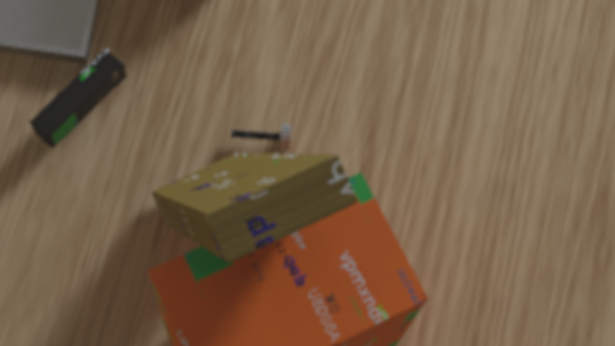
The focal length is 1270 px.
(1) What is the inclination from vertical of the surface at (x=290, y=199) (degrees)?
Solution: 70 degrees
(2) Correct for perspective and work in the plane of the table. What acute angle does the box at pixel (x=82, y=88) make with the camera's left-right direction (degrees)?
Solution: 49 degrees
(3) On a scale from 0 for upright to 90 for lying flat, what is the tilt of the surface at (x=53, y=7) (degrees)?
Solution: 90 degrees
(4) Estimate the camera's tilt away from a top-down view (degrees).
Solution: 18 degrees
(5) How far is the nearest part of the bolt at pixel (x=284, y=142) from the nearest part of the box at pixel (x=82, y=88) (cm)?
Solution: 6.9 centimetres
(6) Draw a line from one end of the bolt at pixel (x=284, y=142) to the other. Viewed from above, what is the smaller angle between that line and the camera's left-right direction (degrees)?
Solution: 3 degrees
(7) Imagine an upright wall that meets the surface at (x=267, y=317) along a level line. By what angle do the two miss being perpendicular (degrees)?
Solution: 0 degrees
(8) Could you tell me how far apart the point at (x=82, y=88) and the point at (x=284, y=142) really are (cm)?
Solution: 11.6 centimetres
